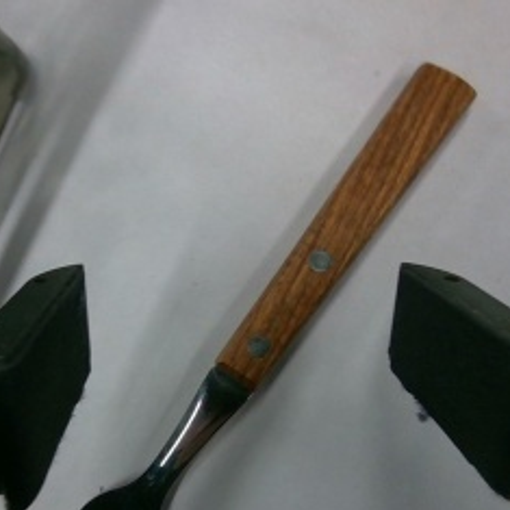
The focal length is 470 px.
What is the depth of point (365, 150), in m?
0.124
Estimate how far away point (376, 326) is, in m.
0.128
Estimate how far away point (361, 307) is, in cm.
12.8
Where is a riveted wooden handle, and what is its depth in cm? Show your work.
Position in the image: (435, 98)
Opposite edges: (232, 372), (453, 74)
Size in the image = √((453 - 232)² + (372 - 74)²) = 371 px
Actual size ≈ 9.6 cm
Distance from the camera = focal length × actual size / size in the image = 470 × 9.6 / 371 = 12.2 cm
